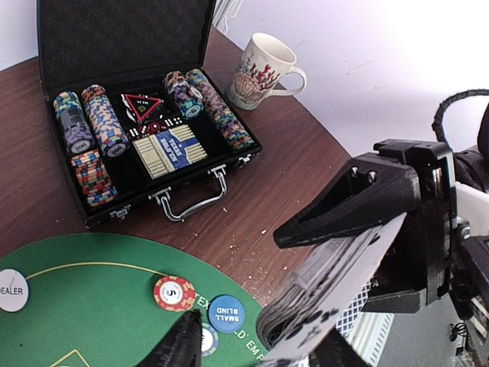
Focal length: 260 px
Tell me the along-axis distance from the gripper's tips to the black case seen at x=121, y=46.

317 millimetres

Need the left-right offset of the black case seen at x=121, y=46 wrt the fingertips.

208 millimetres to the left

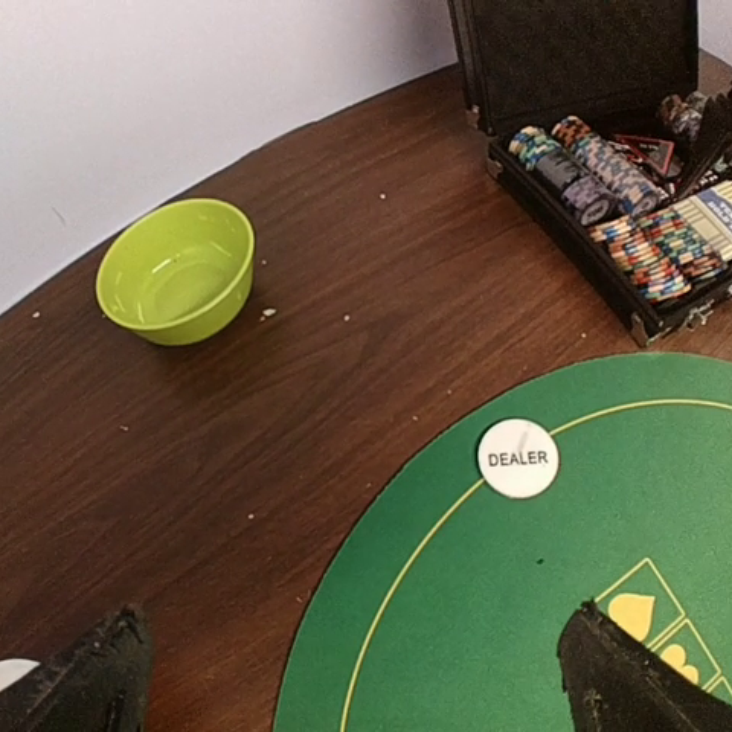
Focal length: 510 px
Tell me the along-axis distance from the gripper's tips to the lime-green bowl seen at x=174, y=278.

292 millimetres

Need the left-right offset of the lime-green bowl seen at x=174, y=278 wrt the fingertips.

135 millimetres to the left

